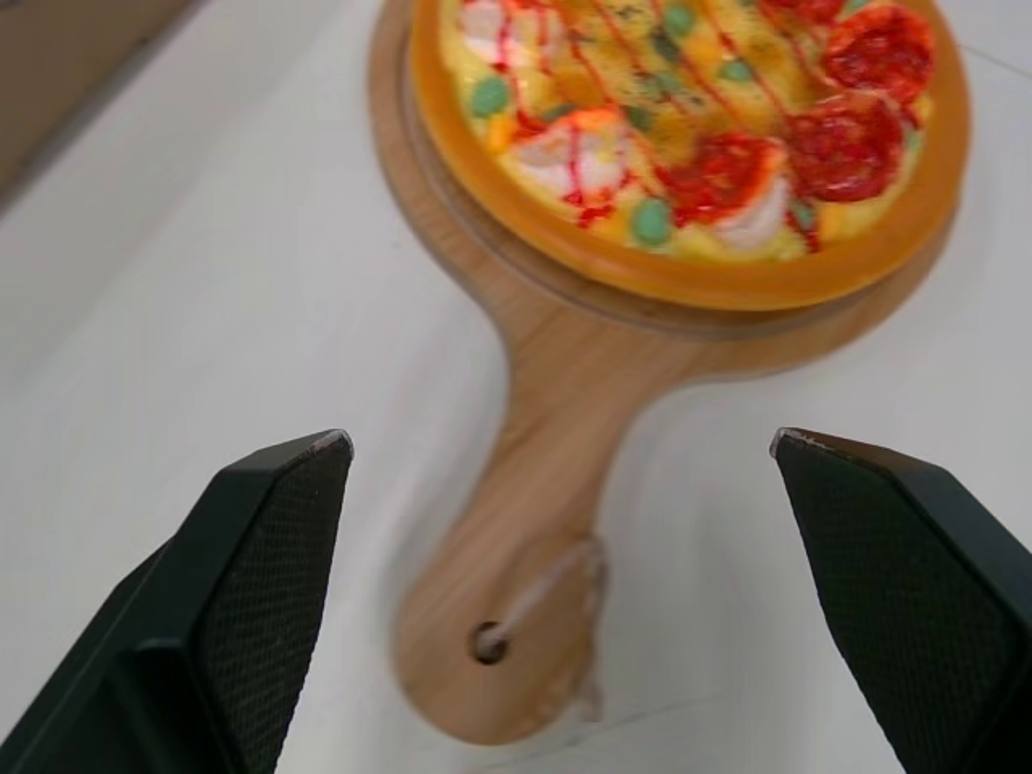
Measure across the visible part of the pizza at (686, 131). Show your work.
Actual size ≈ 13.4 cm
Edges: (473, 131), (924, 131)
Apparent size = 924 − 473 = 451 px
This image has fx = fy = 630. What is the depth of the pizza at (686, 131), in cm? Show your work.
Depth = focal length × actual size ÷ apparent size = 630 × 13.4 ÷ 451 = 18.7 cm
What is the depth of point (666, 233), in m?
0.166
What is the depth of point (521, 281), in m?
0.178
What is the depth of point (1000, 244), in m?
0.204
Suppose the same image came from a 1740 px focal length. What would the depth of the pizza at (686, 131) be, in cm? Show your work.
Depth = focal length × actual size ÷ apparent size = 1740 × 13.4 ÷ 451 = 51.7 cm
